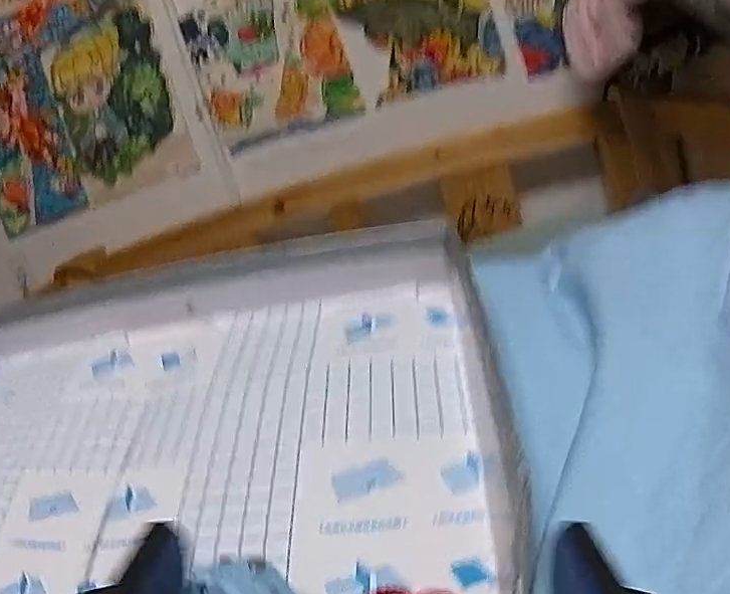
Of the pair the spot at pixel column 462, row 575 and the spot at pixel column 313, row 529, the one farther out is the spot at pixel column 313, row 529.
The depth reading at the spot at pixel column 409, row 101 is 100.8 cm.
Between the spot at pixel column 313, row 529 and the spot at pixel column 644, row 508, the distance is 11.3 cm.
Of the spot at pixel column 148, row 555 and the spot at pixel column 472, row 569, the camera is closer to the spot at pixel column 148, row 555.
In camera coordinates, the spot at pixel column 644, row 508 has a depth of 16.2 cm.
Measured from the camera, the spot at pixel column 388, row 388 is 26.2 cm away.
